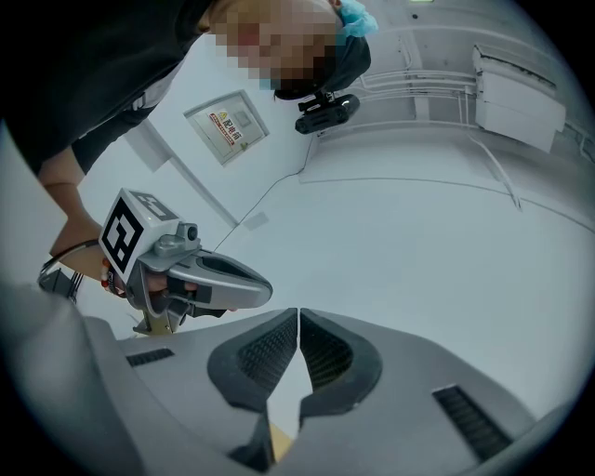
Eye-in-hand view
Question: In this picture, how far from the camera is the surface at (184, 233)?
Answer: 134 millimetres.

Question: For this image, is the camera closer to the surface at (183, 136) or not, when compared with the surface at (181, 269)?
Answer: No.

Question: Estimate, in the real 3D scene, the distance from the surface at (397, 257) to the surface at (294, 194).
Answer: 937 millimetres.

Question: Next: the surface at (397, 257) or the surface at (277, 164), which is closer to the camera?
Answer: The surface at (397, 257).

